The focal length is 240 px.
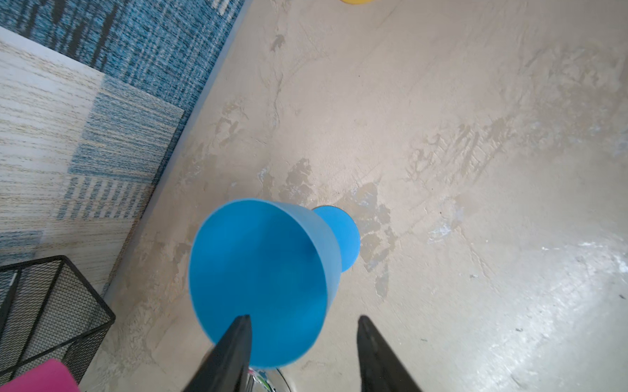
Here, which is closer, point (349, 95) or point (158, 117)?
point (349, 95)

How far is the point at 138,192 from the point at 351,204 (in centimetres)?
34.8

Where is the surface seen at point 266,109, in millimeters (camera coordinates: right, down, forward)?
(-63, -107, 311)

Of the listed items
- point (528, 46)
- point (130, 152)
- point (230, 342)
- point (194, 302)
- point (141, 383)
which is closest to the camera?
point (230, 342)

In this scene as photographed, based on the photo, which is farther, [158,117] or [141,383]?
[141,383]

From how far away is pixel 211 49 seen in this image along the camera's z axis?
0.351 meters

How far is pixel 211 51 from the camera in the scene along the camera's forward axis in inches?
13.89

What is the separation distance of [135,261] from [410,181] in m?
0.436

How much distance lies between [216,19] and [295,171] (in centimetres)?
24.4

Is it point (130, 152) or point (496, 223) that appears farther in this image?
point (130, 152)

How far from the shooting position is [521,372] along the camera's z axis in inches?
8.84

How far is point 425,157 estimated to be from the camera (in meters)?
0.252

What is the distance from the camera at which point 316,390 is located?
281mm

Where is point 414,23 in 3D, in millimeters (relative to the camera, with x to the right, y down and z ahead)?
(107, -173, 258)

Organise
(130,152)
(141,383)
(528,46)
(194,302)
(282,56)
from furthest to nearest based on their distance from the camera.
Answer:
(141,383) > (130,152) > (282,56) > (528,46) > (194,302)

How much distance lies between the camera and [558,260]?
0.219 metres

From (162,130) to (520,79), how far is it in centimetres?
44.5

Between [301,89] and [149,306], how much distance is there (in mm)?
391

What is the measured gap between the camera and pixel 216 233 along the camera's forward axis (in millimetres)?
144

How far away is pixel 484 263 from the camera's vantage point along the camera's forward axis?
0.235m

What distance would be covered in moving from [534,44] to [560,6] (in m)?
0.034

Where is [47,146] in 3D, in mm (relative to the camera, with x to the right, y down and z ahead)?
(-308, -54, 255)

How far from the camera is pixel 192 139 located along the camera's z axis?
348 millimetres
